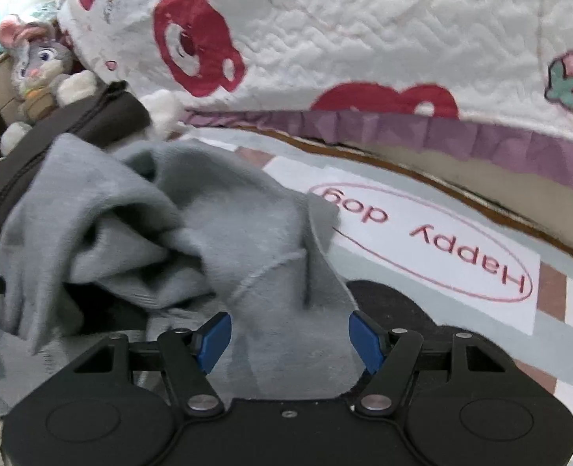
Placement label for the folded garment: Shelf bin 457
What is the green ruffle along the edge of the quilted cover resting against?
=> The ruffle along the edge of the quilted cover is purple, not green.
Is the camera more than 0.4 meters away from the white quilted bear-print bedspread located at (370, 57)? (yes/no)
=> No
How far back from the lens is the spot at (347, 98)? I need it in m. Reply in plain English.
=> Roughly 0.329 meters from the viewpoint.
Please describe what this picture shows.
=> A black gripper with blue pads is positioned before a crumpled grey garment lying on a printed surface, with a white quilted cover and a plush toy behind it.
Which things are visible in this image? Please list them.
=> Grey garment, quilted cover, plush toy, printed surface, dark item, gripper
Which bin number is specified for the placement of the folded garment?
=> Bin 457
